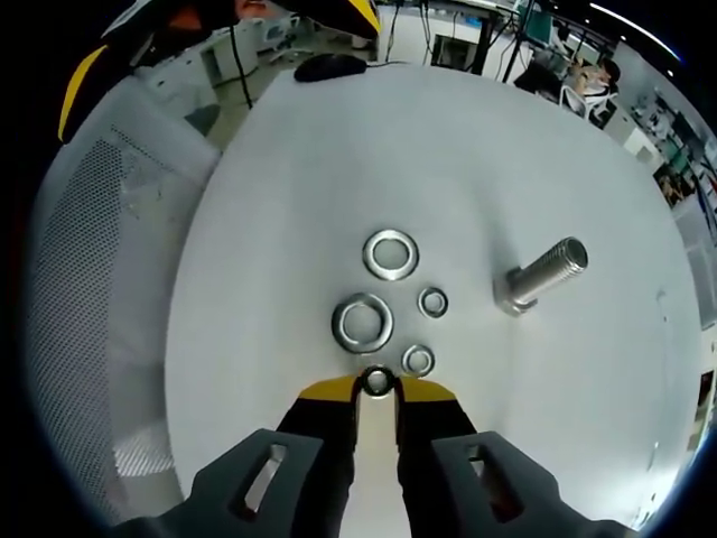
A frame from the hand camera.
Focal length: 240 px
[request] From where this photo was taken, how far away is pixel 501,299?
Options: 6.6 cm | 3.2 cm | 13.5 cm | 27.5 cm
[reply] 13.5 cm
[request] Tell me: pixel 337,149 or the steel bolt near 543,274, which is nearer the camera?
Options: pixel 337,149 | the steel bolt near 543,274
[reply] the steel bolt near 543,274
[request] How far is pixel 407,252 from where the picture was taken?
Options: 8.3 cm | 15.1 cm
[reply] 15.1 cm
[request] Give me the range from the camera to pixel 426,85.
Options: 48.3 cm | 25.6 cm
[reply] 25.6 cm
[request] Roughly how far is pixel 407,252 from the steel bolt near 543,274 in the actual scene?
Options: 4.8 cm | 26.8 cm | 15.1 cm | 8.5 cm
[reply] 8.5 cm
